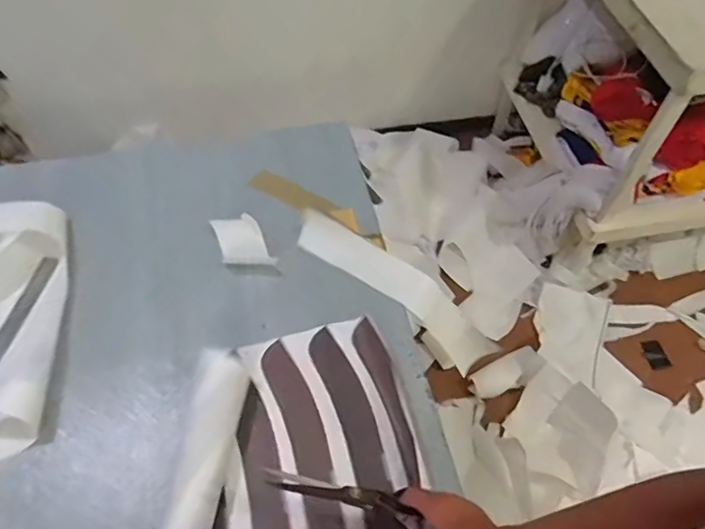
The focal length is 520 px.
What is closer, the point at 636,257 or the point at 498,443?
the point at 498,443

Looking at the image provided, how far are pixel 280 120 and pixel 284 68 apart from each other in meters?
0.213

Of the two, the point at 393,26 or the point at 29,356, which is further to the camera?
the point at 393,26

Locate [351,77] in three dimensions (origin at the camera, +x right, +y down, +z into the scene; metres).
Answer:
(0.003, -0.689, 1.972)

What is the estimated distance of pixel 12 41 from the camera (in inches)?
69.21

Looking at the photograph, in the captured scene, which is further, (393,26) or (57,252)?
(393,26)

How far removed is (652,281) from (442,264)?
707 mm

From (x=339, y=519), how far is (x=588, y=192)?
1109 millimetres

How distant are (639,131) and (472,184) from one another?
0.636 meters

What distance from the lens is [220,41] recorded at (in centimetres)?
186.7

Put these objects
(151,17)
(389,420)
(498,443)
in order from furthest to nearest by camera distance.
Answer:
(151,17), (498,443), (389,420)

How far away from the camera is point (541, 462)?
1.361m

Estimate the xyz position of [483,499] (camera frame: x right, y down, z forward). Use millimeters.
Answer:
(307, 550, 1165)

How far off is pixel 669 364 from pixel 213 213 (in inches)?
54.47

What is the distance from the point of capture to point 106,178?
1.032 m

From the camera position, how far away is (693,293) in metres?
1.626

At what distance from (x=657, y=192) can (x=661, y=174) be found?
0.180 ft

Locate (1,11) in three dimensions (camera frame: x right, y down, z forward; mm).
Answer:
(-1038, -751, 1700)

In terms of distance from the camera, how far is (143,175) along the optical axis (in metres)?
1.050

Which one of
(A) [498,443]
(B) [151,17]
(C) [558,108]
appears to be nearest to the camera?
(A) [498,443]

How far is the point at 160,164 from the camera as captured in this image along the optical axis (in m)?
1.067

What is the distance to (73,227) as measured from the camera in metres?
0.962

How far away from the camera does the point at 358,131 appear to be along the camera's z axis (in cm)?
193.9
